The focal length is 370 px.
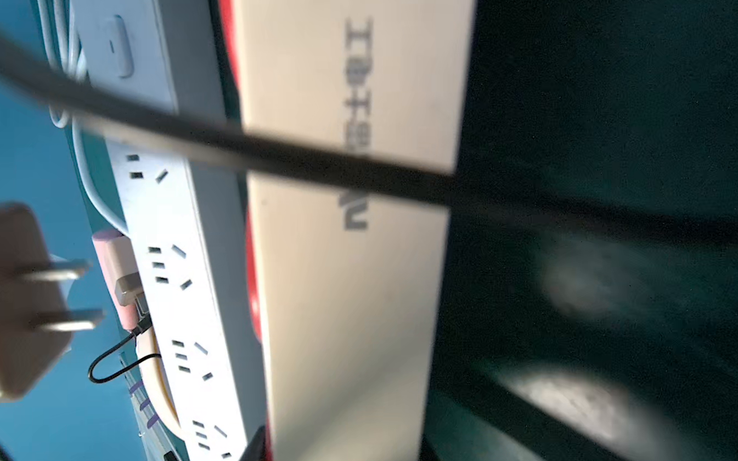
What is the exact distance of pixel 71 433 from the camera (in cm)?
59.6

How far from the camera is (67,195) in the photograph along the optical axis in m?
0.478

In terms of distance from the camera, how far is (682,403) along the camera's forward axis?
0.067m

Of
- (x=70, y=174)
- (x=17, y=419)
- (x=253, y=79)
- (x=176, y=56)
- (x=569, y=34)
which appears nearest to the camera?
(x=253, y=79)

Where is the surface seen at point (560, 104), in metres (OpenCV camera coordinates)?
(0.033, -0.020, 0.068)

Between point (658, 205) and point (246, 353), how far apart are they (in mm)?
144

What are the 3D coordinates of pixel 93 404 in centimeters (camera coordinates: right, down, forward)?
(-49.6, 29.1, 60.3)

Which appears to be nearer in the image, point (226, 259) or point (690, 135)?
point (690, 135)

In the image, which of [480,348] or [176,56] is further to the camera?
[176,56]

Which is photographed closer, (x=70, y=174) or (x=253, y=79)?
(x=253, y=79)

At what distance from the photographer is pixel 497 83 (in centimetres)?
7.3

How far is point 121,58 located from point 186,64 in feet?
0.071

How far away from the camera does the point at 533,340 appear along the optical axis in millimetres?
82

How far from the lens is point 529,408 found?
0.282ft

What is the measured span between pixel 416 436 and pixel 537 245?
0.042 m

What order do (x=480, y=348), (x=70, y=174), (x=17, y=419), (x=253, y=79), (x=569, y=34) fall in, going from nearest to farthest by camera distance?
(x=253, y=79) → (x=569, y=34) → (x=480, y=348) → (x=70, y=174) → (x=17, y=419)

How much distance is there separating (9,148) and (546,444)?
2.011 ft

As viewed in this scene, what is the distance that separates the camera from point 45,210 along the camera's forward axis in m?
0.466

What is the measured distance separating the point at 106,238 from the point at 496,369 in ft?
1.084

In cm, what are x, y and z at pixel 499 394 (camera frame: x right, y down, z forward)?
(3.0, 3.7, 9.0)

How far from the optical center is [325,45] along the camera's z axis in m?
0.045

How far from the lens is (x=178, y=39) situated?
4.65 inches
